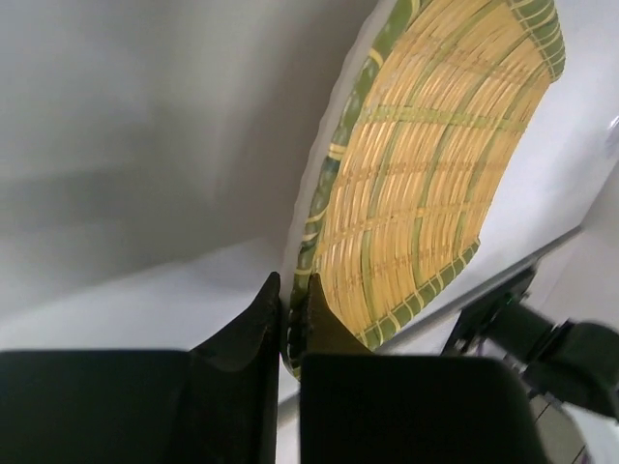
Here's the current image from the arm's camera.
(1) Can you estimate how far the tray at pixel (426, 164) is from the spot at pixel (433, 305)? (in meters) Number only.
Solution: 0.197
(2) Can you estimate how far the spot at pixel (2, 279) is from the spot at pixel (189, 173)? (in meters) Number only.
Solution: 0.061
(3) Can you estimate how far the spot at pixel (250, 309) is from the spot at pixel (255, 333)? (in meters) Number only.
Solution: 0.017
(4) Can you estimate how far the spot at pixel (483, 100) is from the spot at pixel (178, 58)? (in meters) Number only.
Solution: 0.160
